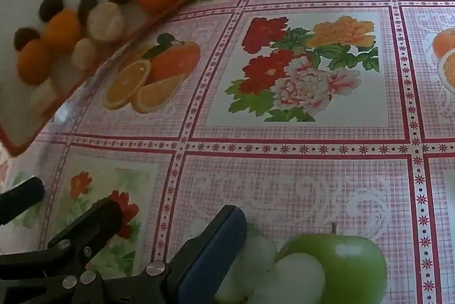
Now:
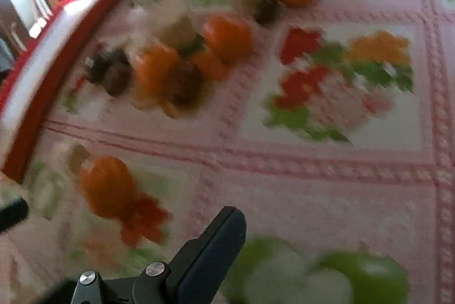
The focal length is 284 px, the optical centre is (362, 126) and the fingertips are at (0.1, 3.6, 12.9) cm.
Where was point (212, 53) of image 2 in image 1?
[179, 49]
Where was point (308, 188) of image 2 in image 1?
[274, 169]
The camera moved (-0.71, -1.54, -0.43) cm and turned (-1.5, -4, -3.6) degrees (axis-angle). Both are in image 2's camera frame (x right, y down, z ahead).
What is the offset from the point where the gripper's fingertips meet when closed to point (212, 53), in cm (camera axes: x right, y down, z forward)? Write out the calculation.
Same point in image 1: (179, 49)
Lens distortion: too large to triangulate
Depth by eye ≈ 18.4 cm
Right of the camera ≈ -11.1 cm
Down from the camera ≈ -5.4 cm
From the fingertips = (right, down, depth) - fingertips = (-11.1, -5.4, 18.4) - (0.1, 3.6, 12.9) = (-11.2, -9.0, 5.5) cm
Between the fingers? no
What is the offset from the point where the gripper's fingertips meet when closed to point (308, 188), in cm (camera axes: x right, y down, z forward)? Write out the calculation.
Same point in image 1: (274, 169)
Lens distortion: small
With the camera's turn undone = (274, 169) rotated by (1.5, 4, 3.6) degrees = (293, 156)
Shift in y = 156 - 188 = -32 px
Pixels from centre = 156 - 126 = 30 px
Depth = (focal length × move down - pixels from centre × move ahead) / shift = (284 × (-1.54) - 30 × (-0.43)) / (-32) = (-437.36 - (-12.9)) / (-32) = -424.46 / (-32) = 13.3 cm
Right of the camera = (x - centre x) × depth / focal length = (308 - 362) × 13.3 / 284 = -2.5 cm
Down from the camera = (y - centre y) × depth / focal length = (188 - 126) × 13.3 / 284 = 2.9 cm
From the fingertips = (right, down, depth) - fingertips = (-2.5, 2.9, 13.3) - (0.1, 3.6, 12.9) = (-2.6, -0.7, 0.4) cm
Between the fingers? maybe
